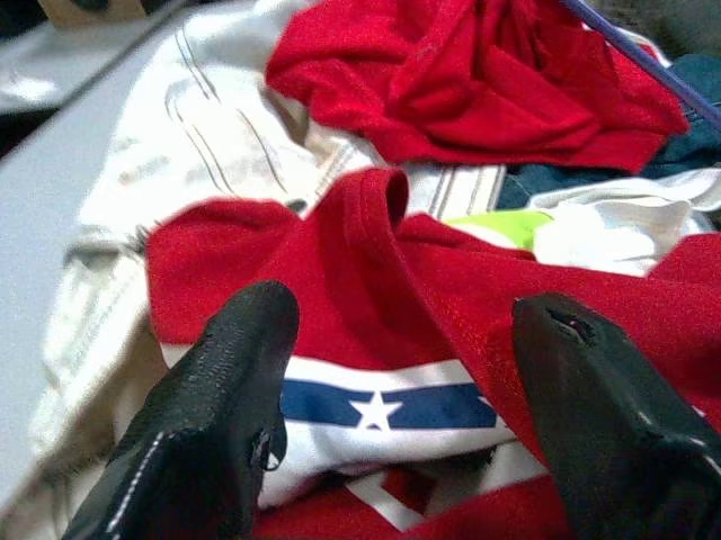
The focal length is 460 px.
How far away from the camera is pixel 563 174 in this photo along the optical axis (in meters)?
0.28

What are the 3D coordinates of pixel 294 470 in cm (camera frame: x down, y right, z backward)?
(5.1, -1.8, -11.9)

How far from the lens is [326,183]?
0.28 m

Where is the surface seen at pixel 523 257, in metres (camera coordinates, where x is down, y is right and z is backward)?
(-0.008, 0.072, -0.205)

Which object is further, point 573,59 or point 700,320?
point 573,59

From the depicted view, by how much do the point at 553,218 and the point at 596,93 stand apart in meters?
0.10

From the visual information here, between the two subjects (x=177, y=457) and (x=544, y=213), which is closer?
(x=177, y=457)

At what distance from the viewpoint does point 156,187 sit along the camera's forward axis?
0.861 feet

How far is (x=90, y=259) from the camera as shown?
243mm

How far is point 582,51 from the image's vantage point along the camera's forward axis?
267mm

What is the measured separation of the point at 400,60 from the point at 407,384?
25.6 cm

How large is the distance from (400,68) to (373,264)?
0.700ft

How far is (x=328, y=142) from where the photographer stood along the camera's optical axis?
0.30 meters

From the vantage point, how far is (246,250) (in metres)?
0.17

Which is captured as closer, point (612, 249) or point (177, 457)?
point (177, 457)

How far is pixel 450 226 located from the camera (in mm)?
209

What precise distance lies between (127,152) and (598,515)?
304 millimetres

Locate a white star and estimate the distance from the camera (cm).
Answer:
(377,408), 12.2 cm
